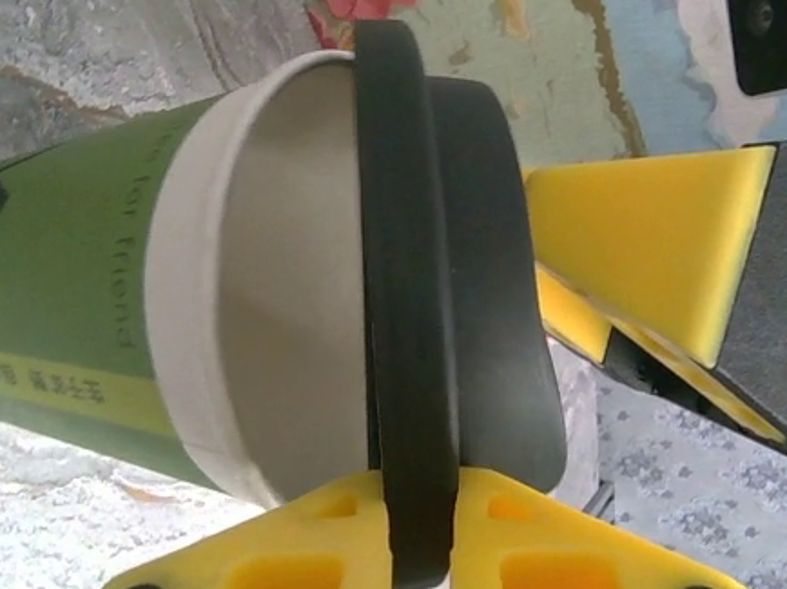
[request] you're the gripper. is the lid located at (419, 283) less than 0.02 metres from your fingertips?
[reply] no
